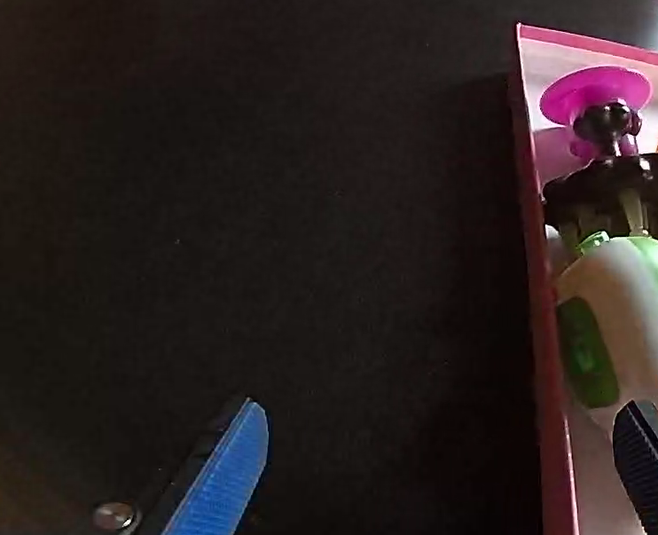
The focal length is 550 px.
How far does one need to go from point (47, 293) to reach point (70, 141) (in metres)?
0.101

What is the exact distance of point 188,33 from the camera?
33.7 cm

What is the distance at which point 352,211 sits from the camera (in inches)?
9.27

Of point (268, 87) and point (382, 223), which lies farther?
point (268, 87)

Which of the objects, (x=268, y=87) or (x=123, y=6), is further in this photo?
(x=123, y=6)

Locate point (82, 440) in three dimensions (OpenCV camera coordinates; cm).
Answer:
(-9.1, 6.1, 17.6)

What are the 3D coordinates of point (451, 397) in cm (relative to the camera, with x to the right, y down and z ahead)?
(4.2, 4.6, 18.2)

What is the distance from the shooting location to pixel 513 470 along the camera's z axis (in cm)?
16.4

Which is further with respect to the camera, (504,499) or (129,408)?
(129,408)

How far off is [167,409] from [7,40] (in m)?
0.355

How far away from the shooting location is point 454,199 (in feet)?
0.782

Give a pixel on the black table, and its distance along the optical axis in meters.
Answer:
(177, 134), 0.272 meters

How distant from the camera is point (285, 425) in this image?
0.179m

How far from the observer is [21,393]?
0.188m

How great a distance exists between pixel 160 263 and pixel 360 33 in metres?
0.203

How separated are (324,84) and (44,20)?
0.875 feet

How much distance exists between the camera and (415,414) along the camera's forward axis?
0.588 feet

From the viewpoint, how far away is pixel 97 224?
23.7cm
